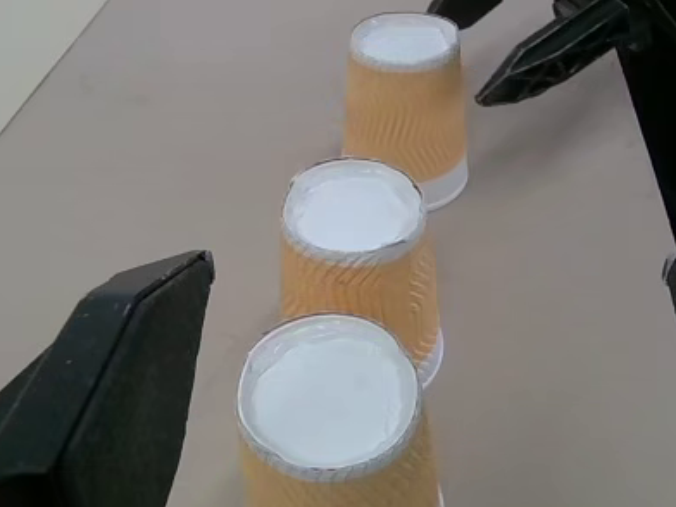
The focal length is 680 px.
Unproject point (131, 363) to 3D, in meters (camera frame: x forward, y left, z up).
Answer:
(0.074, 0.022, -0.012)

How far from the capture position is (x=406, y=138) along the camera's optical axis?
31.1 centimetres

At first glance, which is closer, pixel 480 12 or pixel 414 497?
pixel 414 497

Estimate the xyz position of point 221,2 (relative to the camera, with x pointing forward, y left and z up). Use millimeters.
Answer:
(517, 88, 191)

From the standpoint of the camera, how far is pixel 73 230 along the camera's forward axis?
13.84 inches

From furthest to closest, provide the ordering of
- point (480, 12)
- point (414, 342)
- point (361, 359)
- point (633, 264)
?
point (480, 12) → point (633, 264) → point (414, 342) → point (361, 359)

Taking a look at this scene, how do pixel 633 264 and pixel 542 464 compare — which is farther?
pixel 633 264

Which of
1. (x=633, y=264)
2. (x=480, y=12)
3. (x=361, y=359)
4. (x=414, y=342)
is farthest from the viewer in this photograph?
(x=480, y=12)

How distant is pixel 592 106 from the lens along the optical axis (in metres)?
0.406

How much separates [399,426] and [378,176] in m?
0.098

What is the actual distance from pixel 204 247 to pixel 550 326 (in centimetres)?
16.8

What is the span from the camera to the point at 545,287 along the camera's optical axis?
310 millimetres

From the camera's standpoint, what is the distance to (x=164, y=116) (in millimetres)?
417

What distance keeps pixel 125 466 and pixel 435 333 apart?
213 mm

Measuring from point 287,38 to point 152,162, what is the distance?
0.150 m

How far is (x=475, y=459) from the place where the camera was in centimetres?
25.4

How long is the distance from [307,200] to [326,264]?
27mm

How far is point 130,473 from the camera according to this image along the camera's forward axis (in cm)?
7.3

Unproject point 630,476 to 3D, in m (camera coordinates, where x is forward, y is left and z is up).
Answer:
(0.244, -0.107, -0.082)

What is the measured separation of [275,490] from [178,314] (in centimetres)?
9.7

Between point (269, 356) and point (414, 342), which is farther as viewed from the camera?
point (414, 342)

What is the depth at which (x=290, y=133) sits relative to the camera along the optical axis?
0.398 m

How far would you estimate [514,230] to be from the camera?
0.335 meters
